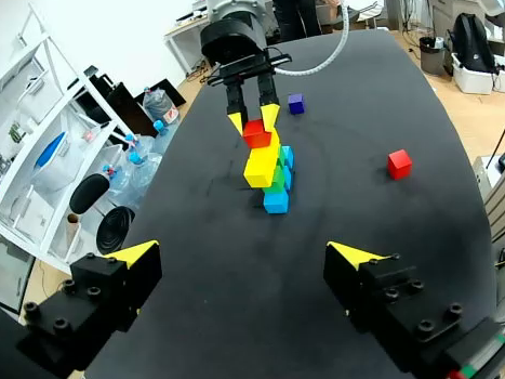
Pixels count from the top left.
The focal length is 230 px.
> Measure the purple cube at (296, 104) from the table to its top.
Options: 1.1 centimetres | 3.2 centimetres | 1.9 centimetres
3.2 centimetres
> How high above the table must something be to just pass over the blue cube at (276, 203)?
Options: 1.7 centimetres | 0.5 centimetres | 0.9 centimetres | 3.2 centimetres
3.2 centimetres
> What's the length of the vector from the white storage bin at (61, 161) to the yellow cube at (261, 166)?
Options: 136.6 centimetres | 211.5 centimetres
136.6 centimetres
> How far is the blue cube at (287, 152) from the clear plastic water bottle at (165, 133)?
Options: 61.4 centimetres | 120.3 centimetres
120.3 centimetres
